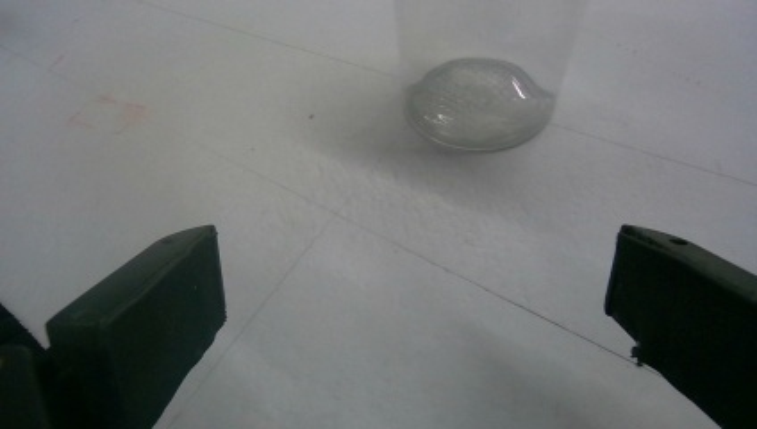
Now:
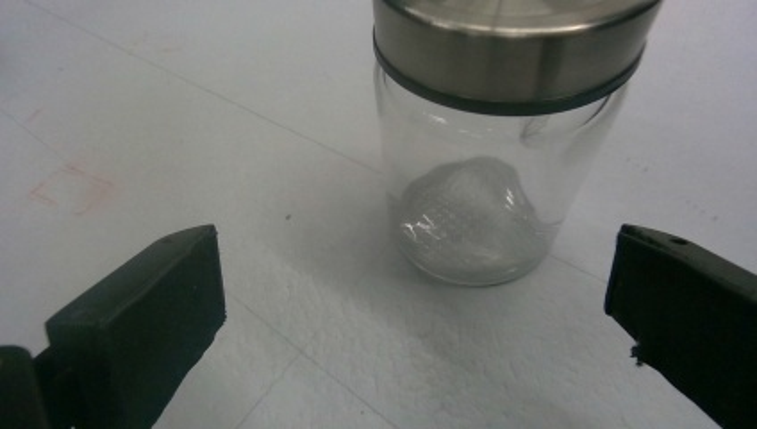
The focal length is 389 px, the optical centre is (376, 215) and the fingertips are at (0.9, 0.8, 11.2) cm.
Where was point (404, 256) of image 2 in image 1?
[421, 135]
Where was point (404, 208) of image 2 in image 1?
[420, 94]
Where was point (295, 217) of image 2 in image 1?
[317, 116]
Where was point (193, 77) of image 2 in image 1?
[205, 16]
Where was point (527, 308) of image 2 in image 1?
[534, 164]
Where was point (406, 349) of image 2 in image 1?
[429, 204]
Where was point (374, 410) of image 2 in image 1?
[405, 248]
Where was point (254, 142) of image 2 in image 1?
[271, 62]
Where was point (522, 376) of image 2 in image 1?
[532, 212]
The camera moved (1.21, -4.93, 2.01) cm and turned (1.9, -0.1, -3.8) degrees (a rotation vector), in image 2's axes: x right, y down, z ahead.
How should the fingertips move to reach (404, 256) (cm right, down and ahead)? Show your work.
Same point in image 1: (421, 135)
Lens distortion: small
With the camera's turn undone = (421, 135) rotated by (-1.9, 0.1, 3.8) degrees = (426, 151)
Disparity in y = 151 − 256 = -105 px
Pixels from centre = 151 − 215 = -64 px
Depth = (focal length × move down − pixels from centre × move ahead) / disparity = (389 × (-4.93) − (-64) × 2.01) / (-105) = (-1917.77 − (-128.64)) / (-105) = -1789.13 / (-105) = 17.0 cm
Right of the camera = (x − centre x) × depth / focal length = (404 − 376) × 17.0 / 389 = 1.2 cm
Down from the camera = (y − centre y) × depth / focal length = (256 − 215) × 17.0 / 389 = 1.8 cm
From the fingertips = (right, down, depth) − fingertips = (1.2, 1.8, 17.0) − (0.9, 0.8, 11.2) = (0.3, 1.0, 5.8) cm
Would closing now pinch that exact spot? no
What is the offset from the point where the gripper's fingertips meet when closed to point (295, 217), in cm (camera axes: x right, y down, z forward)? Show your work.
Same point in image 1: (317, 116)
Lens distortion: small
With the camera's turn undone = (317, 116) rotated by (-1.9, 0.1, 3.8) degrees = (324, 126)
Disparity in y = 126 − 217 = -91 px
Pixels from centre = 126 − 215 = -89 px
Depth = (focal length × move down − pixels from centre × move ahead) / disparity = (389 × (-4.93) − (-89) × 2.01) / (-91) = (-1917.77 − (-178.89)) / (-91) = -1738.88 / (-91) = 19.1 cm
Right of the camera = (x − centre x) × depth / focal length = (295 − 376) × 19.1 / 389 = -4.0 cm
Down from the camera = (y − centre y) × depth / focal length = (217 − 215) × 19.1 / 389 = 0.1 cm
From the fingertips = (right, down, depth) − fingertips = (-4.0, 0.1, 19.1) − (0.9, 0.8, 11.2) = (-4.9, -0.7, 7.9) cm
Would closing now pinch that exact spot? no
